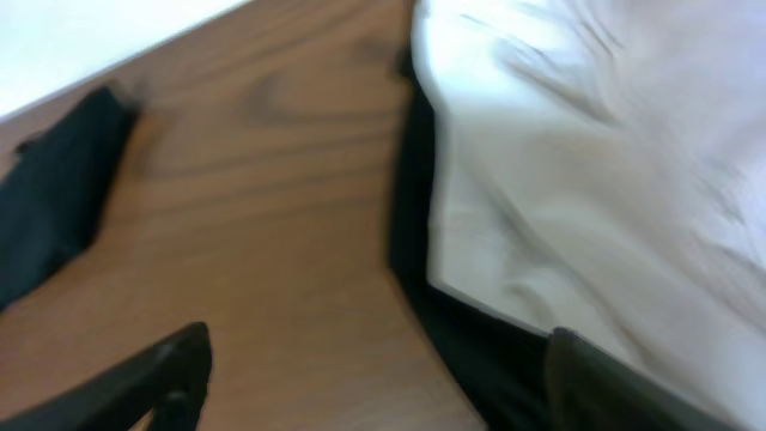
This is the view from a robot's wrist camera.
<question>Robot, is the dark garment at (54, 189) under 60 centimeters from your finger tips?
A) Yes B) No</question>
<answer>A</answer>
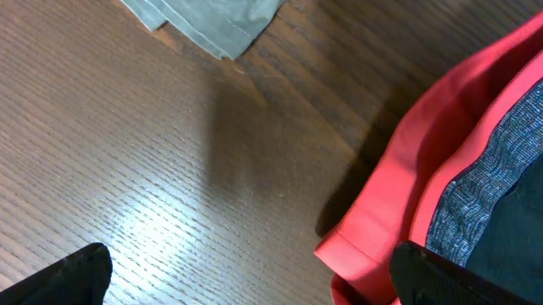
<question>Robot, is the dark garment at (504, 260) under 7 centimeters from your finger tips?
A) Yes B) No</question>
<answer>B</answer>
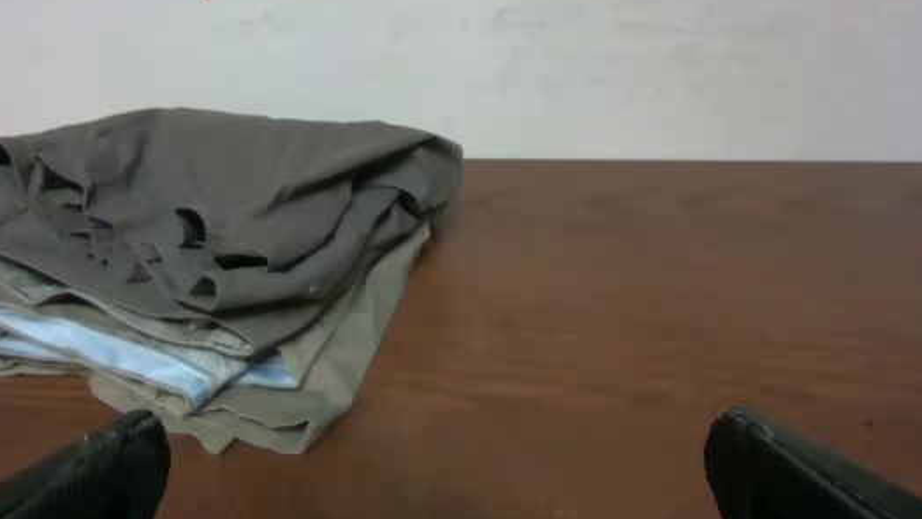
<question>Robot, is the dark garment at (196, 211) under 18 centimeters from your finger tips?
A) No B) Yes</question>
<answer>A</answer>
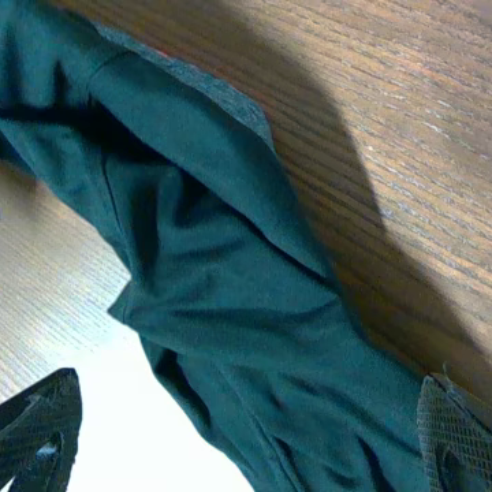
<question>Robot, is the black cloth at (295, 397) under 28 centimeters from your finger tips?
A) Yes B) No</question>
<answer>A</answer>
